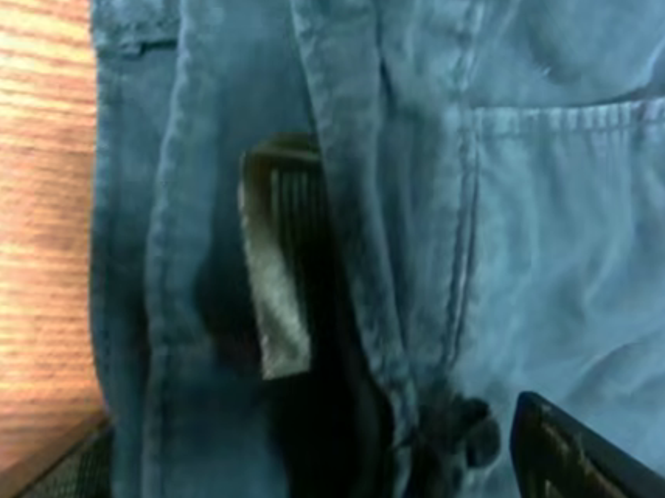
From the viewpoint of this photo, the point at <558, 155> is 15.6 centimetres away.
A string stretched from the point at <187, 352> to the point at <36, 59> would measure 5.9 centimetres.
The distance separating the point at <219, 165> and the point at <254, 123> is roughly 1.2 centimetres.
